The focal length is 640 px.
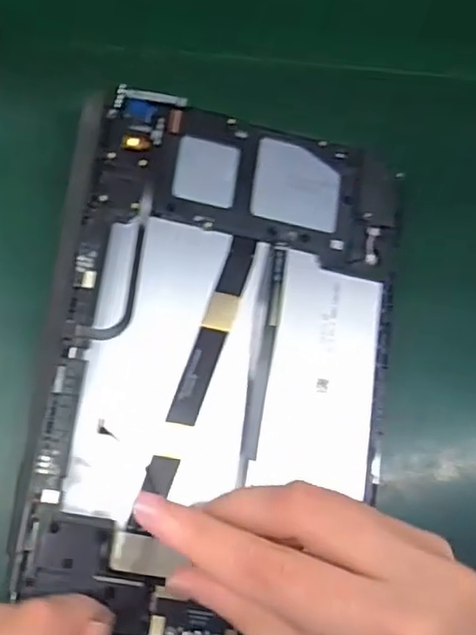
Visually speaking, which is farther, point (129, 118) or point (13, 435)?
point (129, 118)

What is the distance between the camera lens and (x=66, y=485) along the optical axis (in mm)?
249

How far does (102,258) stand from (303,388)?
108 mm

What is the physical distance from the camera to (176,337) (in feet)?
0.927

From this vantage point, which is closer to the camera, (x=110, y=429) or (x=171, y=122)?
(x=110, y=429)

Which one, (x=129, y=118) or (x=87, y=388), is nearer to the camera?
(x=87, y=388)

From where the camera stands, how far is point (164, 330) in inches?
11.12

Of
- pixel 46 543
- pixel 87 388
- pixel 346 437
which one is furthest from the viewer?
pixel 346 437

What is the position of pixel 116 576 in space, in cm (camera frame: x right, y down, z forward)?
(-5.0, 10.6, 24.7)

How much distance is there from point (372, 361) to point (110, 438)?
0.128m

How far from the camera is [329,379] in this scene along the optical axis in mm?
301

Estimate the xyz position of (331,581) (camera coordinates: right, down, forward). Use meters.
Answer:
(0.026, 0.073, 0.174)

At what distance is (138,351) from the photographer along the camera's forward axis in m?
0.276

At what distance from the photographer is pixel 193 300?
0.955 ft

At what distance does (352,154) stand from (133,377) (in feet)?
0.527

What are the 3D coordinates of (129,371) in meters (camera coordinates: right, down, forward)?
(-0.048, 0.024, 0.273)

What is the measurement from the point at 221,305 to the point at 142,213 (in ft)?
0.181

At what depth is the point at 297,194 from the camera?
32.3 centimetres

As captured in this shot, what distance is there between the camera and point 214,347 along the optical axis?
288 millimetres

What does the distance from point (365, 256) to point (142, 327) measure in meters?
0.114

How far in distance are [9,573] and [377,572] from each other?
0.147m

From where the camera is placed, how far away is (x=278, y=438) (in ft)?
0.919

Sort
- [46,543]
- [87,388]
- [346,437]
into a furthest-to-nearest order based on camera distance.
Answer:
[346,437] > [87,388] > [46,543]
